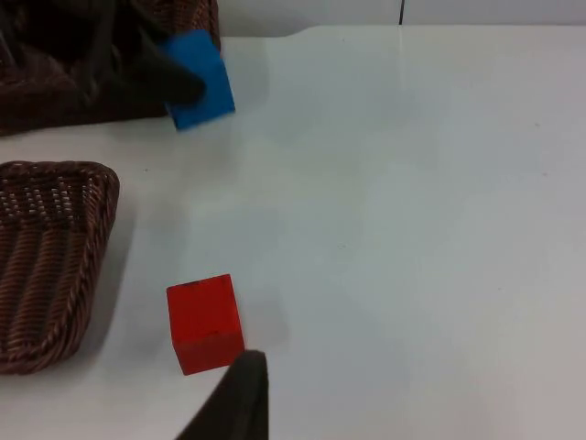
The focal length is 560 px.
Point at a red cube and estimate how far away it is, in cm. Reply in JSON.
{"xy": [206, 332], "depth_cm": 38.9}
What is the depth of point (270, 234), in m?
0.506
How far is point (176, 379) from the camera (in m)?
0.418
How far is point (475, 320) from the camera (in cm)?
44.1
